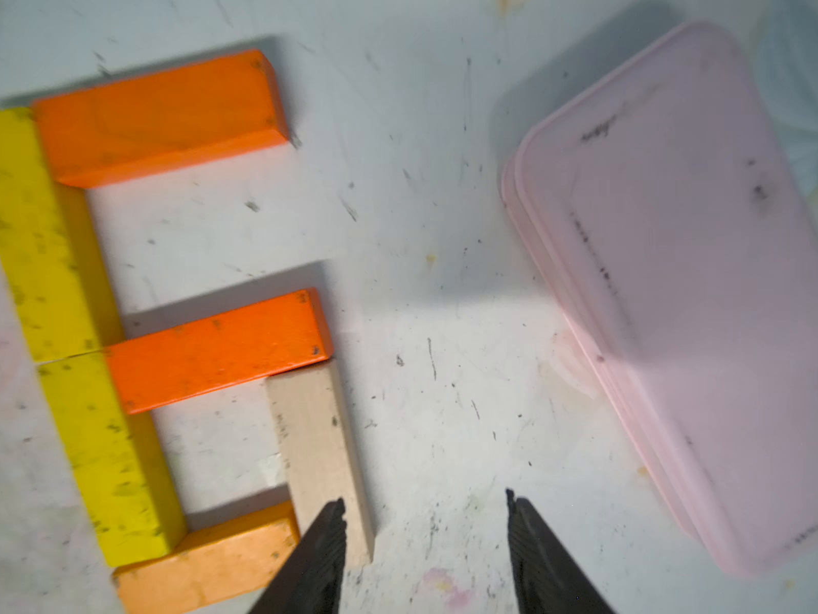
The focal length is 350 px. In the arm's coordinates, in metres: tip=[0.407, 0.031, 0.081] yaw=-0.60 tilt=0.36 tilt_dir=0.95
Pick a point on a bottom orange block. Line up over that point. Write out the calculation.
Bottom orange block: at (227, 559)
Spot straight below the gripper: (417, 414)
Gap right in the picture ≈ -0.087 m
Gap up in the picture ≈ -0.061 m
Picture right, in the arm's axes = (cos(yaw), sin(yaw)) = (cos(-0.60), sin(-0.60)) = (0.825, -0.565)
Picture up, in the arm's axes = (-sin(yaw), cos(yaw)) = (0.565, 0.825)
Move = gap right × picture right + gap up × picture up = -0.087 × (0.825, -0.565) + (-0.061) × (0.565, 0.825) = (-0.106, -0.001) m
Target = tip + move = (0.407, 0.031) + (-0.106, -0.001) = (0.301, 0.030) m
Distance to move = √((-0.106)² + (-0.001)²) = 0.106 m
Lined up before moving (within 0.02 m)? 0.106 ≥ 0.02, so no
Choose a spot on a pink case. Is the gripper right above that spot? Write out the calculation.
Pink case: at (657, 207)
Spot straight below the gripper: (417, 414)
Gap right in the picture ≈ 0.086 m
Gap up in the picture ≈ 0.084 m
Picture right, in the arm's axes = (cos(yaw), sin(yaw)) = (cos(-0.60), sin(-0.60)) = (0.825, -0.565)
Picture up, in the arm's axes = (-sin(yaw), cos(yaw)) = (0.565, 0.825)
Move = gap right × picture right + gap up × picture up = 0.086 × (0.825, -0.565) + 0.084 × (0.565, 0.825) = (0.118, 0.021) m
Target = tip + move = (0.407, 0.031) + (0.118, 0.021) = (0.525, 0.052) m
Distance to move = √(0.118² + 0.021²) = 0.120 m
Lined up (within 0.02 m)? 0.120 ≥ 0.02, so no
